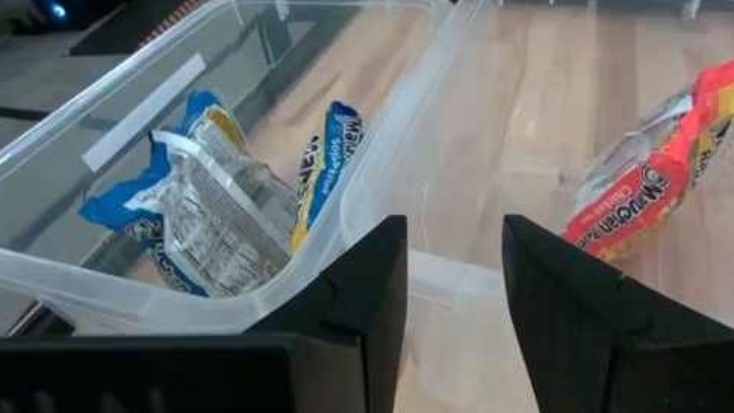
Which way should I jog the tool to line it up with the packet seen at 640,177, left or right?
1: left 2: right
2
Along the approach direction, how far must the gripper still advance to reach the packet seen at 640,177?
1: 12.4in 2: 5.7in
2
